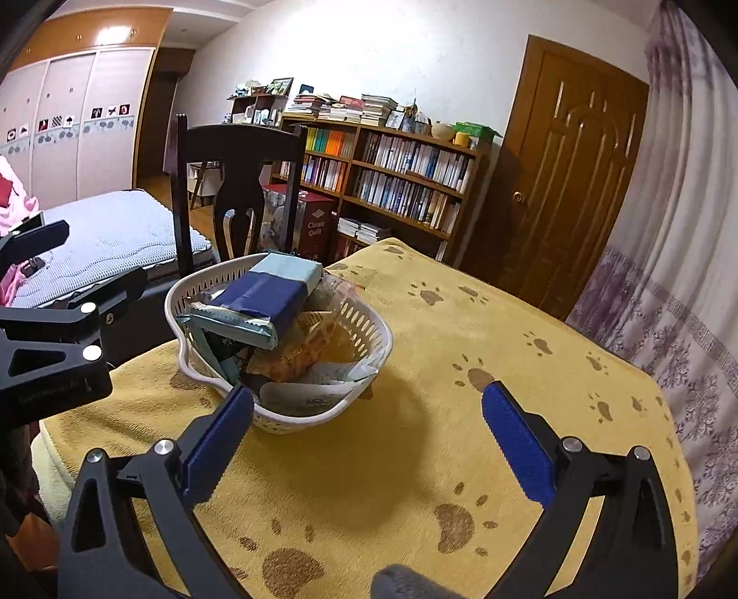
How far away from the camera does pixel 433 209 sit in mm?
1623

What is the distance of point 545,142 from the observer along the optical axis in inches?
49.62

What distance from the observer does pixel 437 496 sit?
19.1 cm

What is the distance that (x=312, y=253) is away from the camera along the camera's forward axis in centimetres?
196.9

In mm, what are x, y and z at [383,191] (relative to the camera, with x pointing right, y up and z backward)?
(97, 701, -1778)

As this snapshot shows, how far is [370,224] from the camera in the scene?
198.2 centimetres

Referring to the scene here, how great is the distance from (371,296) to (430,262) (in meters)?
0.219

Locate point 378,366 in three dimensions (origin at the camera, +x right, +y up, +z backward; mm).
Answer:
(7, -51, -213)

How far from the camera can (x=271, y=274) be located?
21.8cm

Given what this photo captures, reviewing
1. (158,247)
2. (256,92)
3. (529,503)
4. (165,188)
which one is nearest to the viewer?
(529,503)

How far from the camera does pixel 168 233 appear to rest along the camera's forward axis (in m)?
1.174

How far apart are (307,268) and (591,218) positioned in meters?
1.748

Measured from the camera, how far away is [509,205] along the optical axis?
1523mm

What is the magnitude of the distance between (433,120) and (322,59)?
128.0cm

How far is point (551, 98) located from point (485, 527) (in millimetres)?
1957

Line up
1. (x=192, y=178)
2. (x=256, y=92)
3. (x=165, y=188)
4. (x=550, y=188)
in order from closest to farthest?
(x=550, y=188) → (x=256, y=92) → (x=192, y=178) → (x=165, y=188)

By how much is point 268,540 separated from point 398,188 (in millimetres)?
1821

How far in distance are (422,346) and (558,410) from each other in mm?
214

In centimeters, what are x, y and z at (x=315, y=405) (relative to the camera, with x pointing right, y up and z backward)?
(-3.8, -7.5, -19.1)

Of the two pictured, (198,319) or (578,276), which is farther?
(578,276)

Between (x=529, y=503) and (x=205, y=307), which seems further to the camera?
(x=529, y=503)

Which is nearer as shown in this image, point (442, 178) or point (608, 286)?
point (608, 286)

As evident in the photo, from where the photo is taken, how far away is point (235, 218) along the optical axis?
0.680 m
